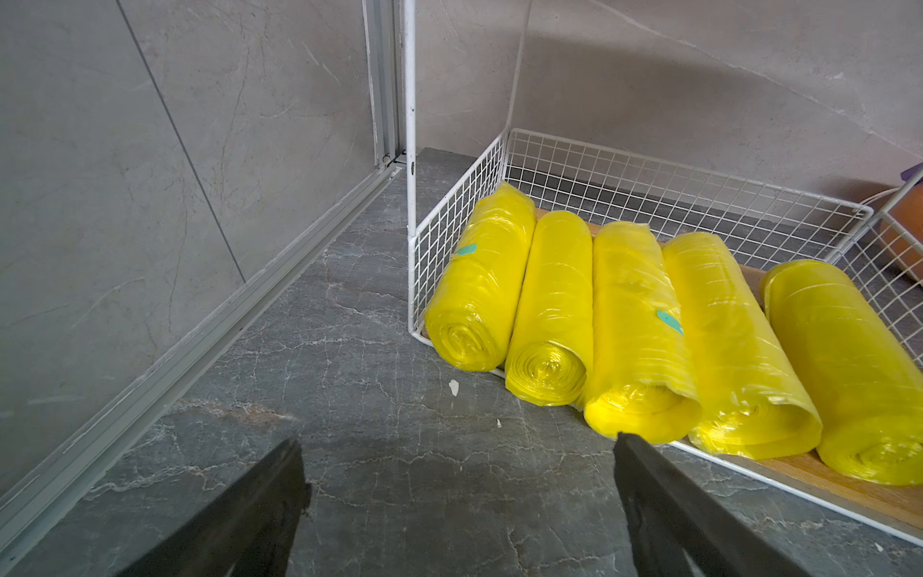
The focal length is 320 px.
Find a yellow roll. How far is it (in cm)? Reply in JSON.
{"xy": [761, 421], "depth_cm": 16.4}
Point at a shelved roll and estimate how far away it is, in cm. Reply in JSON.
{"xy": [549, 359], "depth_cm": 17.0}
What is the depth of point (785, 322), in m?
0.22
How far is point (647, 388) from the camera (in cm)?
16.7
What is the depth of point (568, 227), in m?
0.24
